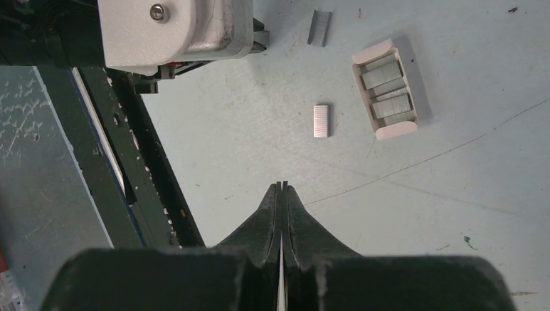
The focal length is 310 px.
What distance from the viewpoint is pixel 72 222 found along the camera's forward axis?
45.3cm

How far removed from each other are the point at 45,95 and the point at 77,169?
0.356ft

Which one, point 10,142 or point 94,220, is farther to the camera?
point 10,142

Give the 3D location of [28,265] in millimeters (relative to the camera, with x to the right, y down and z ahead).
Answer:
(-429, 192, 544)

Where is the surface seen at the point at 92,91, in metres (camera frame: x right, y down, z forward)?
(-0.223, -0.078, 0.380)

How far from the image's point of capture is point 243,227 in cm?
9.2

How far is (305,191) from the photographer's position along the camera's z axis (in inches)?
10.78

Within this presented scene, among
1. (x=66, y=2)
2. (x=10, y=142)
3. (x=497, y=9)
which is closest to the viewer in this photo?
(x=66, y=2)

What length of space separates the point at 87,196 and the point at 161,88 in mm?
204

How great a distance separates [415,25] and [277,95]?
119mm

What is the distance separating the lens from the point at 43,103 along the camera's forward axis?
42.6 centimetres

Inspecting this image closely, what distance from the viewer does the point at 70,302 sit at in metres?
0.031

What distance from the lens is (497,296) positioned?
30mm

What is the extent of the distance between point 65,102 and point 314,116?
0.342 m

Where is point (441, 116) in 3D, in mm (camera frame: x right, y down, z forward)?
(118, -28, 213)

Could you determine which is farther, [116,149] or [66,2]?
[116,149]

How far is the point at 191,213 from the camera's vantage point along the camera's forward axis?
352 millimetres

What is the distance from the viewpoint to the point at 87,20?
148 millimetres

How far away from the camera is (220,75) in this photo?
0.291 m

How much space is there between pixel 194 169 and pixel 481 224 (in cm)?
26.3

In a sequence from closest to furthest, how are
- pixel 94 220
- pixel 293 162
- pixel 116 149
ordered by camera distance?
pixel 293 162 < pixel 116 149 < pixel 94 220

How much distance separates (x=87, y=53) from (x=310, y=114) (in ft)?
0.528

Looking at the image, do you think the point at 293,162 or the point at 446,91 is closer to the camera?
the point at 446,91
